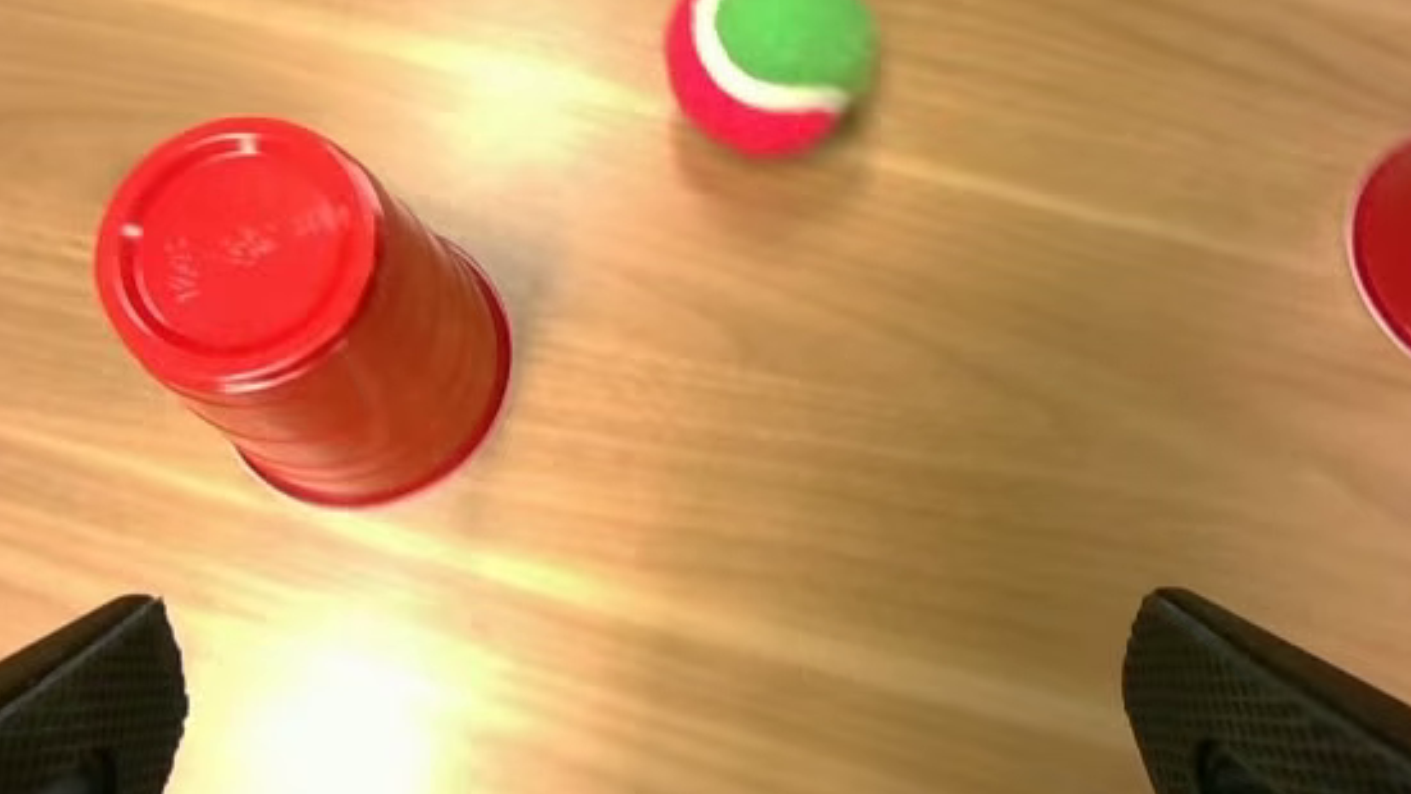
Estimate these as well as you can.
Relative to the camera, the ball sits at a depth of 294 millimetres.
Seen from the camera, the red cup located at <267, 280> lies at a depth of 214 millimetres.
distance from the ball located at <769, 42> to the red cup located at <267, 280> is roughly 160 millimetres
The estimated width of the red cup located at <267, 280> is 64 millimetres.
